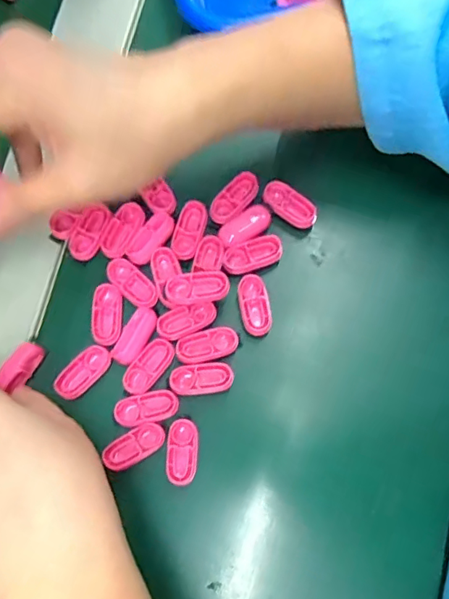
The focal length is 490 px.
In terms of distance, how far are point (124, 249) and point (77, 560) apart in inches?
6.85

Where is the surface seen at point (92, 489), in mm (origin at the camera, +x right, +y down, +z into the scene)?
(-54, 78, 192)

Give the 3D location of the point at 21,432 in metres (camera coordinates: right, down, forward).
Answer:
(-0.082, 0.055, 0.193)

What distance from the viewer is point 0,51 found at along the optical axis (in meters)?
0.21

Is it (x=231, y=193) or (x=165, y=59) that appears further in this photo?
(x=231, y=193)

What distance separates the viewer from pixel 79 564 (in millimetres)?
165

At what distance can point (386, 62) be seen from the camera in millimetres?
246

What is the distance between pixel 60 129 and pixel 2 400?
11.6cm

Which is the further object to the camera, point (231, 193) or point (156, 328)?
point (231, 193)

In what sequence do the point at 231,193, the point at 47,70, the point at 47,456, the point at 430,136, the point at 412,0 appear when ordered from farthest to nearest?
the point at 231,193 > the point at 430,136 > the point at 412,0 > the point at 47,70 > the point at 47,456

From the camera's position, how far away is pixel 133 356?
26.8cm

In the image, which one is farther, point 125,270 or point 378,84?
point 125,270

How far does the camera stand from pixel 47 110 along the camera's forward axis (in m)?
0.22

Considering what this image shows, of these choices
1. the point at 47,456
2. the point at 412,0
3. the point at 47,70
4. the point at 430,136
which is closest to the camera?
the point at 47,456

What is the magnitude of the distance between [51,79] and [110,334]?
0.12 meters

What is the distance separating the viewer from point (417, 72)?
0.25 metres

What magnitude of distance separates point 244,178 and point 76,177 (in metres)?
0.10

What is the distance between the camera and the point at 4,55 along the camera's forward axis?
0.695ft

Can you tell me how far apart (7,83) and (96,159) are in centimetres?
4.1

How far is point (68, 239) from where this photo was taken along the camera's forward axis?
0.30 meters

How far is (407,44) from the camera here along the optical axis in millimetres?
241

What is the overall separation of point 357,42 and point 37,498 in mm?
240

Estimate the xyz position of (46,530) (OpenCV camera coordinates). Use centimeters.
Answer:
(-6.6, 8.6, 17.1)
